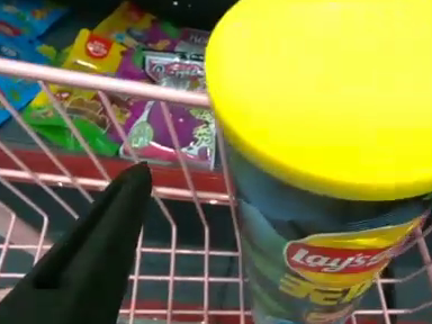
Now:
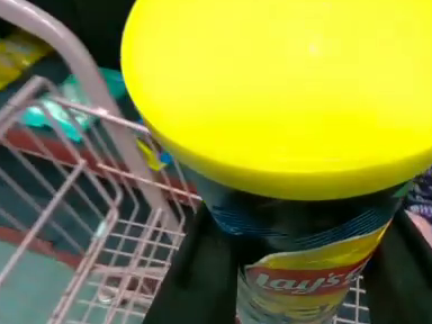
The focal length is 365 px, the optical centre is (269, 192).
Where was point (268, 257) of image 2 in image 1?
on the gripper
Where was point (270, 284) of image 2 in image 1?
on the gripper
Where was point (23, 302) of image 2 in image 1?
out of view
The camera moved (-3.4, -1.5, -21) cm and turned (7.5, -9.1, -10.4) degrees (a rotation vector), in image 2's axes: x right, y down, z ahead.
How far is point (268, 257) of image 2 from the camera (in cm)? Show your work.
Match in image 1: it moves with the camera, so can't triangulate
Depth by eye ≈ 7.7 cm
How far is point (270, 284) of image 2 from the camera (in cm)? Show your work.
Match in image 1: it moves with the camera, so can't triangulate
Depth by eye ≈ 8.8 cm
